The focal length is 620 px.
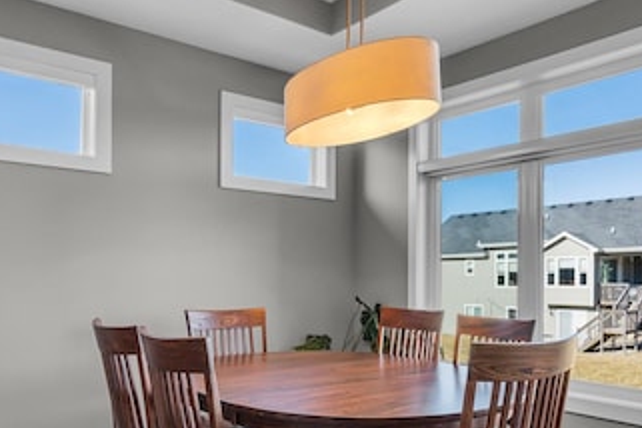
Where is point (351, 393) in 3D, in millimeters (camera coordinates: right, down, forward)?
(104, 607, 2057)

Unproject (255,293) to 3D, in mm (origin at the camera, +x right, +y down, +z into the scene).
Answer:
(-449, 570, 4479)

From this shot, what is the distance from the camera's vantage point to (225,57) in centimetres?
454

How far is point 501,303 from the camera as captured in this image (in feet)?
12.8

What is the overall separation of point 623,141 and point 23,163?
10.8ft

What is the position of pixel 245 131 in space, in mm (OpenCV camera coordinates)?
(-516, -575, 4671)

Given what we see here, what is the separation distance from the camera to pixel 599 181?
11.1ft

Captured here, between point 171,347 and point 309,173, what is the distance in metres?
3.22

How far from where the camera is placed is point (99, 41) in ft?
13.3

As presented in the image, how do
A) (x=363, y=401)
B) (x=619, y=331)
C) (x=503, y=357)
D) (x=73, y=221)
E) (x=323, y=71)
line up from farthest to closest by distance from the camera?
(x=73, y=221), (x=619, y=331), (x=323, y=71), (x=363, y=401), (x=503, y=357)

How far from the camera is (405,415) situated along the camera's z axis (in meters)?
1.71

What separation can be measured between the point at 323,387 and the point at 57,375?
2180mm

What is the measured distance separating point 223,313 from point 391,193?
1.77 meters

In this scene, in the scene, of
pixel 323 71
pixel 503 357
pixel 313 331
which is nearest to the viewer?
pixel 503 357

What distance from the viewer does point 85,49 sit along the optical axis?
401cm

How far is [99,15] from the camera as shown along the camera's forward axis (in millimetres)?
4009

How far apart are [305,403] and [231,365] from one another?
94 centimetres

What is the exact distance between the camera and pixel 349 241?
4970mm

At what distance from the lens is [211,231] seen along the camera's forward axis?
435 centimetres

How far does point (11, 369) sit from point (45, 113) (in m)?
1.46

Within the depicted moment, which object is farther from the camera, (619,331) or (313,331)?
(313,331)

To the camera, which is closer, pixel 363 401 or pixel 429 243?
pixel 363 401

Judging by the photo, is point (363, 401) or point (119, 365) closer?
point (363, 401)
